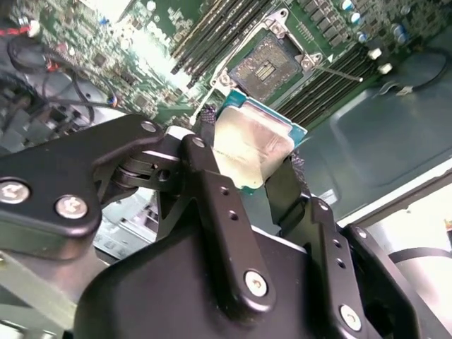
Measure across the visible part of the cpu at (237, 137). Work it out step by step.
Real size ≈ 4.2 cm
Edge pixels: (214, 123), (280, 164)
Apparent size = √((280 - 214)² + (164 - 123)²) = 78 px
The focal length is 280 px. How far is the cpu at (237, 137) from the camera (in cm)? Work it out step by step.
Depth = focal length × real size / apparent size = 280 × 4.2 / 78 = 15.1 cm
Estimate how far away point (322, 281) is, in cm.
7.6
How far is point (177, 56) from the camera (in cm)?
28.3
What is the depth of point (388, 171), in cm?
21.7
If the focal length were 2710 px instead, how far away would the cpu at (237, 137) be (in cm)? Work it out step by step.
Depth = focal length × real size / apparent size = 2710 × 4.2 / 78 = 145.9 cm
